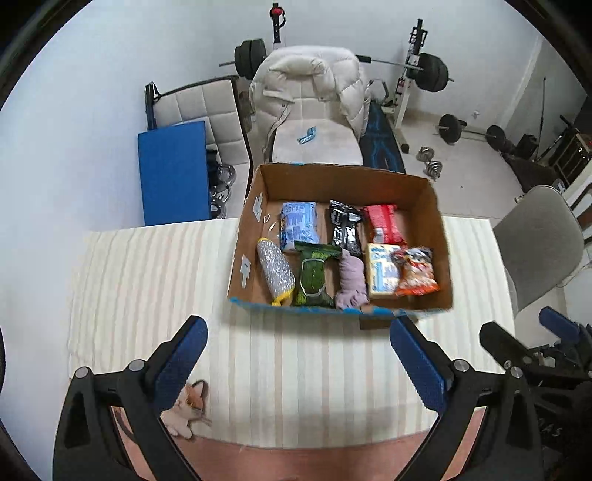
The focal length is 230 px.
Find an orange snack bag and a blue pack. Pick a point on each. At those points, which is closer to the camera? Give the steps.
Orange snack bag: at (416, 274), depth ~ 33.0 cm
Blue pack: at (300, 226), depth ~ 41.4 cm
Compare the depths: 33.0 < 41.4
Closer to the camera: orange snack bag
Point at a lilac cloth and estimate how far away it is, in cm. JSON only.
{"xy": [352, 279], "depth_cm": 36.8}
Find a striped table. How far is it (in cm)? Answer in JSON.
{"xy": [296, 370], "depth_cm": 35.2}
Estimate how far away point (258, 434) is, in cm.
29.9
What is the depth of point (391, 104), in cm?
158.6
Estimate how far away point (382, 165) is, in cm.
130.3
